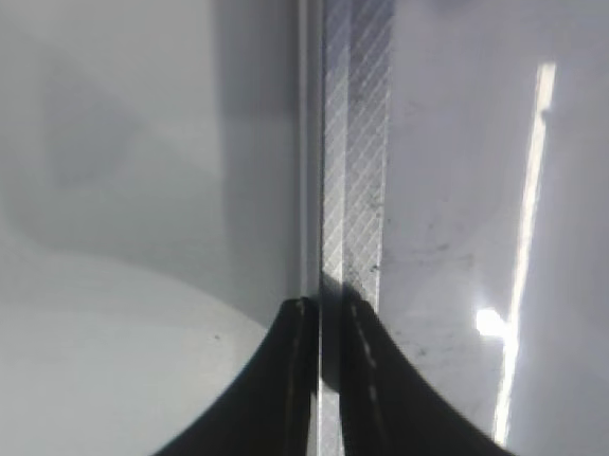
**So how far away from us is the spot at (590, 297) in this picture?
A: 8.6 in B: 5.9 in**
B

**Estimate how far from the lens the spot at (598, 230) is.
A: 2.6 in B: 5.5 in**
B

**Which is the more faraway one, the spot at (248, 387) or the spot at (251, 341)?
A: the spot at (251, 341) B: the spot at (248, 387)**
A

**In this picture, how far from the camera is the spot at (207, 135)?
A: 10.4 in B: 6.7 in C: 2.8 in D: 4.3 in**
D

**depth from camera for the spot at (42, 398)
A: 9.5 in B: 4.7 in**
B

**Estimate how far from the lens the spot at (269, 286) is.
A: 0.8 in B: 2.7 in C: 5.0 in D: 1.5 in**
C

